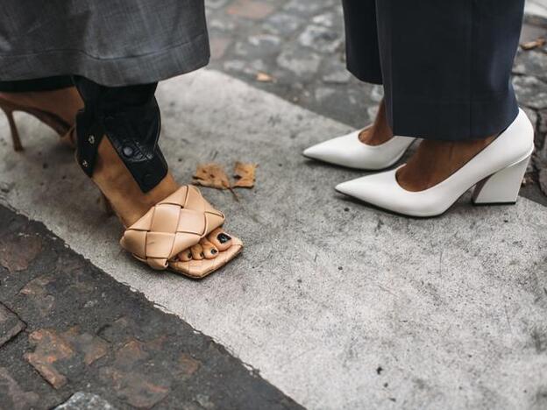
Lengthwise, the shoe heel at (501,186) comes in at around 9 centimetres.
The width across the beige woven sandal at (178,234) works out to 10 centimetres.
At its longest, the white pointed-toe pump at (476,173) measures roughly 24 centimetres.
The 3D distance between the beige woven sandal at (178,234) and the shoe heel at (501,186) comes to 40 centimetres.
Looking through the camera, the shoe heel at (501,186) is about 118 centimetres away.
